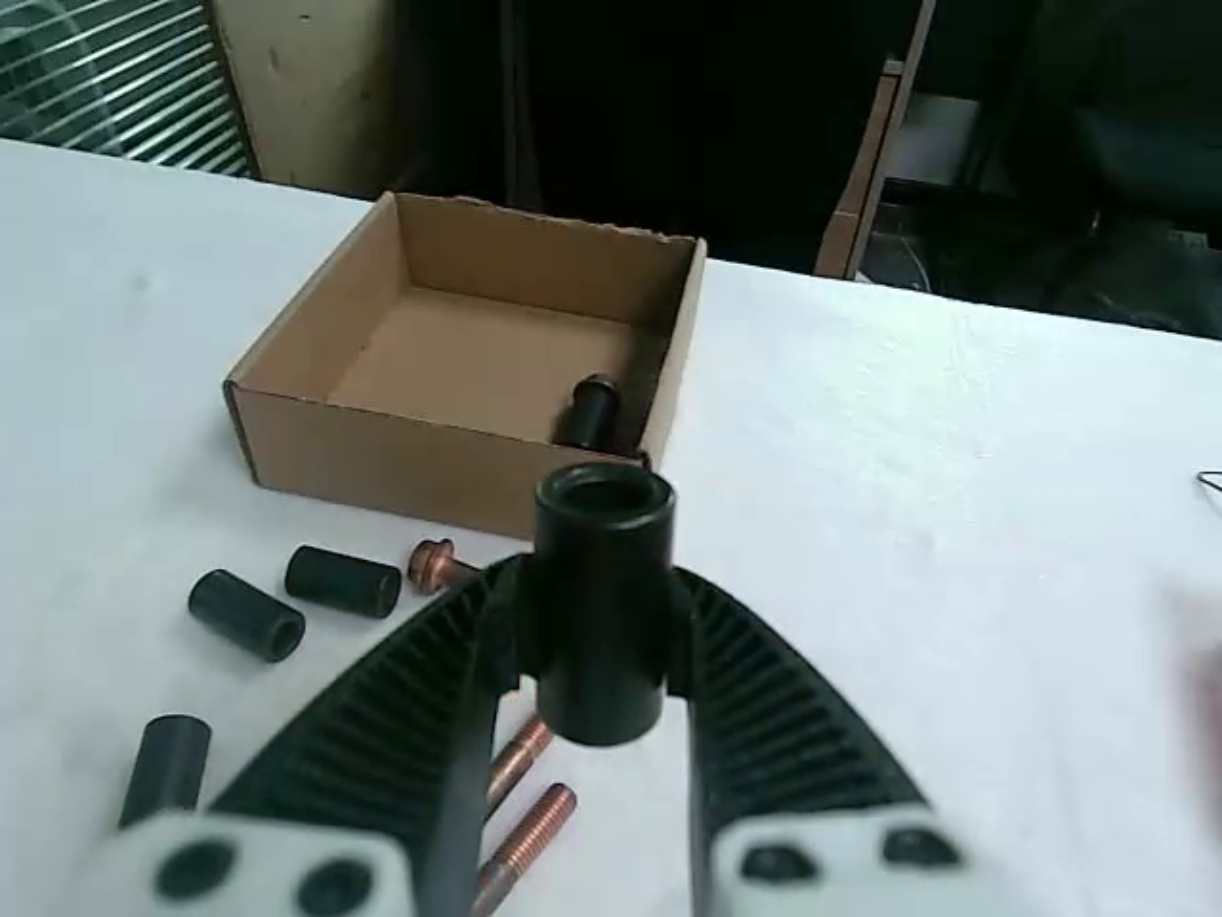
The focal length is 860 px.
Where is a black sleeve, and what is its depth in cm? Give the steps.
Position in the image: (606, 545)
Opposite edges: (598, 463), (598, 746)
Apparent size = 746 - 463 = 283 px
Real size ≈ 4.3 cm
Distance = focal length × real size / apparent size = 860 × 4.3 / 283 = 13.1 cm
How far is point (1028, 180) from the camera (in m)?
1.696
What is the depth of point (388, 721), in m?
0.096
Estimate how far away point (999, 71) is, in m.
1.584
